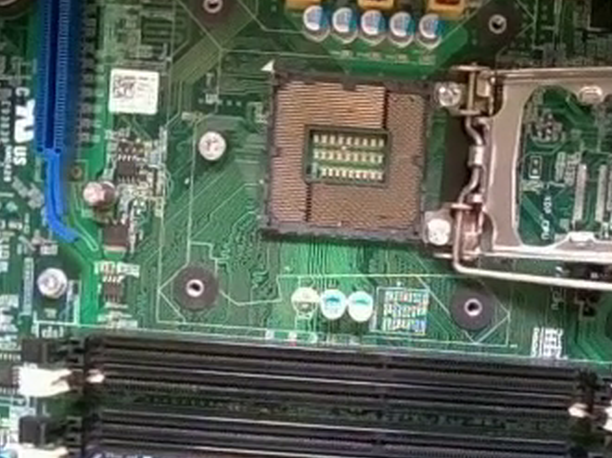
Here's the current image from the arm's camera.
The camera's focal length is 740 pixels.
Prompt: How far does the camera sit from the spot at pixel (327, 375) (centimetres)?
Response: Around 19.2 cm.

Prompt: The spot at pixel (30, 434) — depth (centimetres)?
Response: Around 18.0 cm.

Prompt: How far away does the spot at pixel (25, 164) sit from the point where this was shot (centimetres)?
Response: Around 20.0 cm.

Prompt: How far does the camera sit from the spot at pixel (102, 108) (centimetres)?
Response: Around 20.0 cm.

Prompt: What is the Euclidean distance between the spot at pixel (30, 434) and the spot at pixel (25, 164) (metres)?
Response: Around 0.072 m.

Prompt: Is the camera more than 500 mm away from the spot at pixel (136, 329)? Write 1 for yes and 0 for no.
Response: 0

